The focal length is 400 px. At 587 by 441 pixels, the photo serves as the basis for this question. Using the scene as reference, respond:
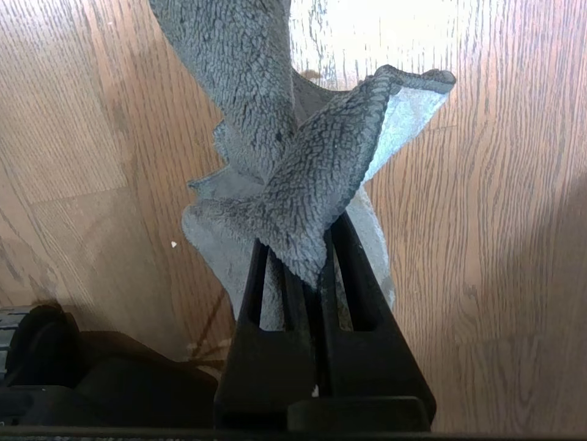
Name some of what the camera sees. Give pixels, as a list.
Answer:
- grey cloth (280, 159)

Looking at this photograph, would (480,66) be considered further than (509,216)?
No

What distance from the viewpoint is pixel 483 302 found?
21.38 inches

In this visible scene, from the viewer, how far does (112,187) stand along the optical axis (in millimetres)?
448

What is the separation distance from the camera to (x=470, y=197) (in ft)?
1.592

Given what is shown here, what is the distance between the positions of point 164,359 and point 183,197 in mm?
250

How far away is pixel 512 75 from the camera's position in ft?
1.421

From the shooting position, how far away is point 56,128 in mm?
417

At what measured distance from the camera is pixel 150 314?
519 millimetres

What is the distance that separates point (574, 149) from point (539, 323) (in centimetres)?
24.2

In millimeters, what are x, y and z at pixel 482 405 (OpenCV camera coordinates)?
(286, 282, 612)

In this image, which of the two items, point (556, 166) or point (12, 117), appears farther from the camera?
point (556, 166)

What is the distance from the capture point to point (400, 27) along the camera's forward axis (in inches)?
15.98

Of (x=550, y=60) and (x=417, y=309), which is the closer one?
(x=550, y=60)

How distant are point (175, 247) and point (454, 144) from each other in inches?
13.95

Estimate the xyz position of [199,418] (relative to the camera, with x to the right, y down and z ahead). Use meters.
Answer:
(-0.119, 0.243, 0.474)

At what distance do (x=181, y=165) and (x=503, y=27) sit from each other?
373 mm

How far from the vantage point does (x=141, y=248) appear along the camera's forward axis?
0.481 meters
